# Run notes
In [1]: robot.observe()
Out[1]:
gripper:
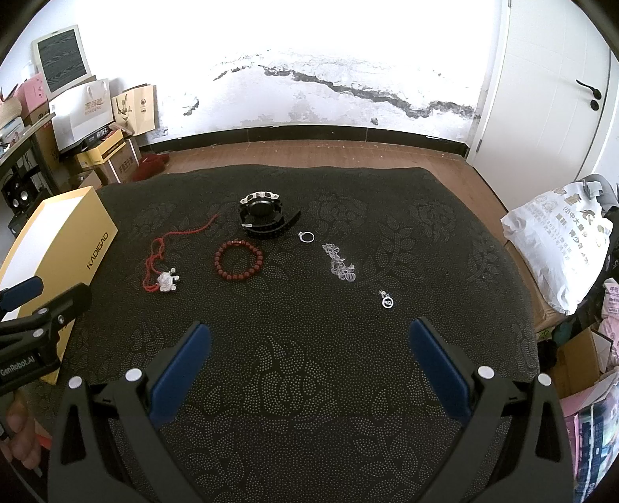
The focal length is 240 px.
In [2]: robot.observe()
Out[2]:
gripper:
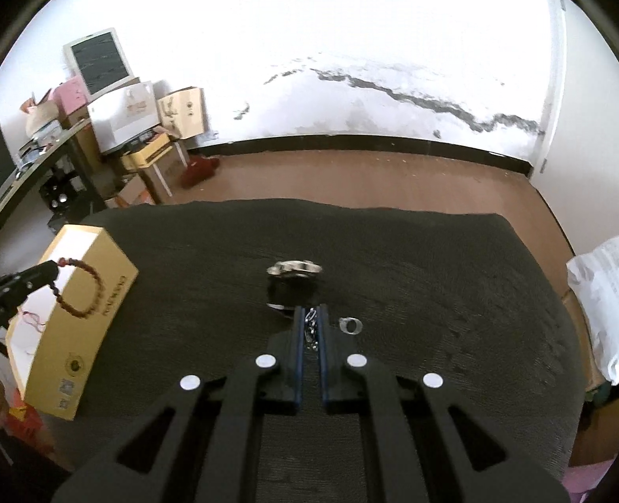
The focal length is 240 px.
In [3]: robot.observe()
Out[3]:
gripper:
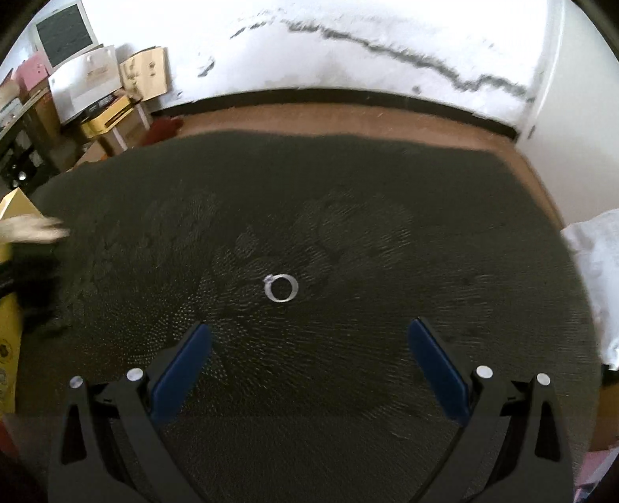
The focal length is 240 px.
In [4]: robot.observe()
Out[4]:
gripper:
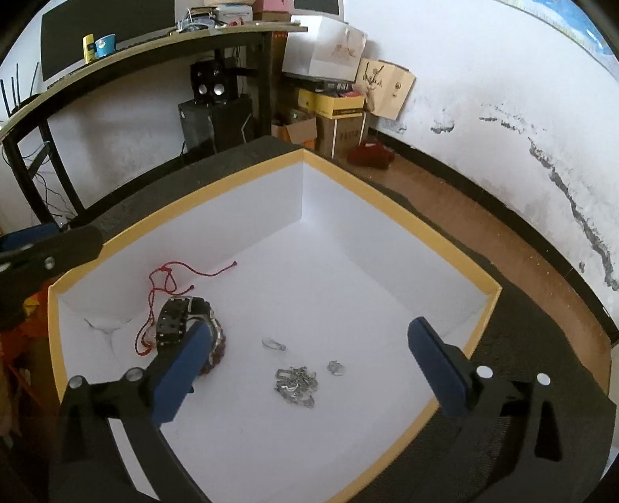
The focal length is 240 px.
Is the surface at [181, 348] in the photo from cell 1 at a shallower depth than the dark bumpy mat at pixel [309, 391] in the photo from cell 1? yes
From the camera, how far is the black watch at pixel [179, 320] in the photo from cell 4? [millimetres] 165
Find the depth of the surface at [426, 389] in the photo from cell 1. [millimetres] 197
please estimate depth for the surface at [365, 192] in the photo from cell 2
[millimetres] 1121
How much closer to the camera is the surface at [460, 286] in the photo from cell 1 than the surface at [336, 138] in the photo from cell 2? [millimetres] 1092
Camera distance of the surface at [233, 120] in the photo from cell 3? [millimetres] 1185
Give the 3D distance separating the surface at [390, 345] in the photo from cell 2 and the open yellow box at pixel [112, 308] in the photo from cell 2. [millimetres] 401
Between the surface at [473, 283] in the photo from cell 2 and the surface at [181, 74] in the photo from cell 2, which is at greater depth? surface at [181, 74] in the photo from cell 2
